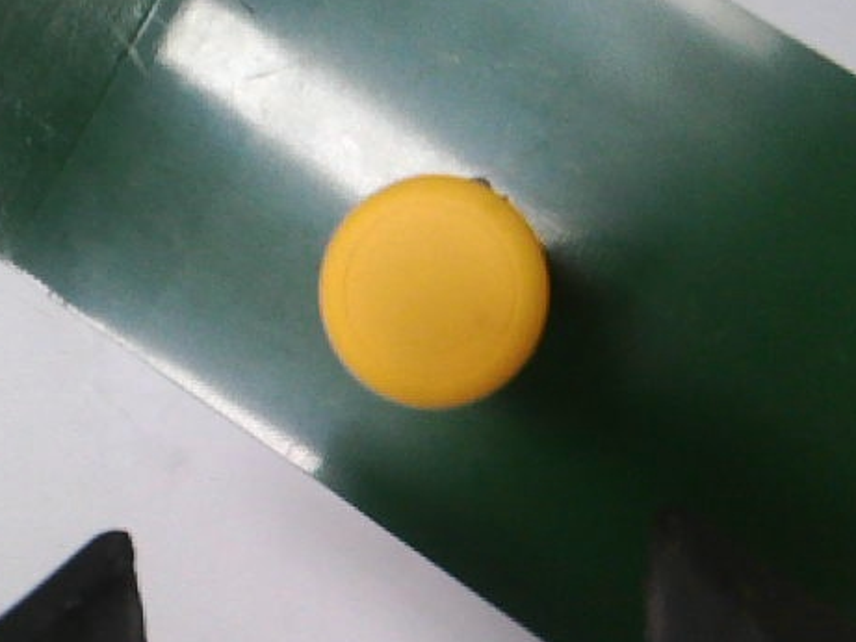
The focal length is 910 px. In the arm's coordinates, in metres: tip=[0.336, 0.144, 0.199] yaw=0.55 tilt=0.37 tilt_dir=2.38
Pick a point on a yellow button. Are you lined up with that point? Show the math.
Yellow button: at (433, 271)
Where the gripper would land: (447, 469)
Gap right in the picture ≈ 0.002 m
Gap up in the picture ≈ 0.043 m
Picture right, in the arm's axes = (cos(yaw), sin(yaw)) = (cos(0.55), sin(0.55)) = (0.853, 0.523)
Picture up, in the arm's axes = (-sin(yaw), cos(yaw)) = (-0.523, 0.853)
Move = gap right * picture right + gap up * picture up = 0.002 * (0.853, 0.523) + 0.043 * (-0.523, 0.853) = (-0.021, 0.038) m
New position = tip + move = (0.336, 0.144) + (-0.021, 0.038) = (0.315, 0.182) m
Distance to move = sqrt((-0.021)^2 + 0.038^2) = 0.043 m
Lined up (within 0.02 m)? 0.043 >= 0.02, so no
